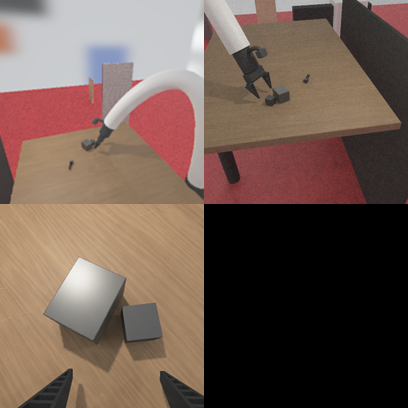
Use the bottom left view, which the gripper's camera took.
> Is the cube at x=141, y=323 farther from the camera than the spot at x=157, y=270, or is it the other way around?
spot at x=157, y=270
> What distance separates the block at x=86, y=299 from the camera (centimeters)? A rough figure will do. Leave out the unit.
13
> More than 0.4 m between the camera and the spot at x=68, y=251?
No
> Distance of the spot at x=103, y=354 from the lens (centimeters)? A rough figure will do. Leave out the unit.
16
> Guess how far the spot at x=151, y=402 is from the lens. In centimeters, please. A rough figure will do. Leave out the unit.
15
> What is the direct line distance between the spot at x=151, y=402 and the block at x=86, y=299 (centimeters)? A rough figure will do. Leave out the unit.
10
